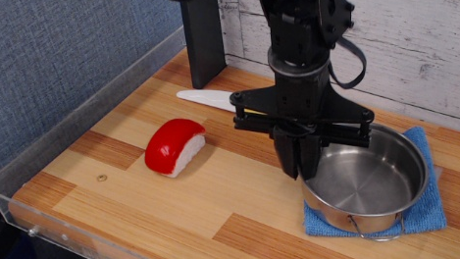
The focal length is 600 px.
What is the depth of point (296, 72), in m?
0.37
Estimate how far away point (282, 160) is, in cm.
44.7
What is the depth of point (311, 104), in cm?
40.1
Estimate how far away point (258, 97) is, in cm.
42.6
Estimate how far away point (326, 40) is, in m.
0.36
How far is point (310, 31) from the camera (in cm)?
35.4
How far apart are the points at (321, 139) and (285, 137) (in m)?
0.03
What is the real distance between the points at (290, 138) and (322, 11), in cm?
11.4
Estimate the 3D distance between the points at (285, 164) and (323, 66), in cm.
9.8
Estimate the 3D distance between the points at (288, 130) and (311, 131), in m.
0.02
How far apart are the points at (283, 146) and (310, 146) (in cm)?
2.0
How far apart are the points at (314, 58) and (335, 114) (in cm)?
5.2
